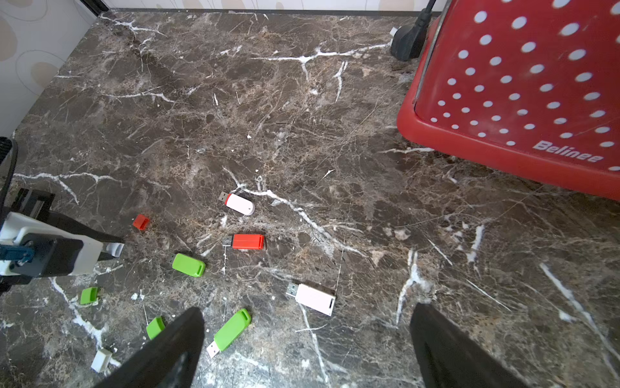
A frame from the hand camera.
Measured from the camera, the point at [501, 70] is 154 mm away.
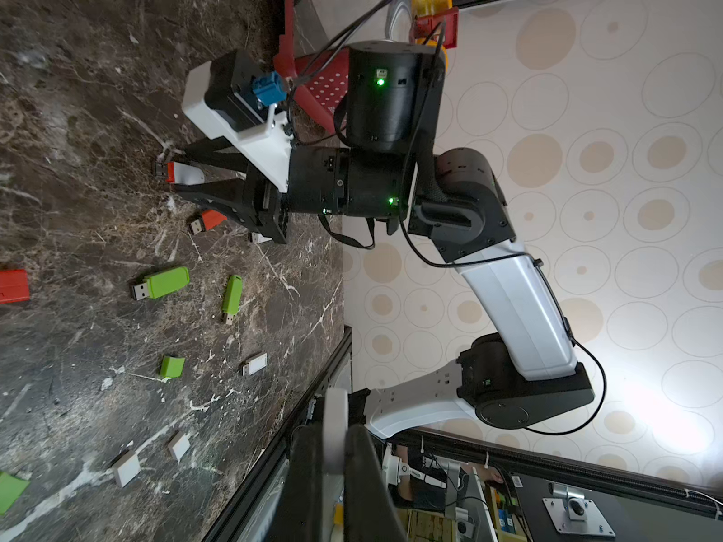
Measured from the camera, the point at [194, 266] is 293 mm away.
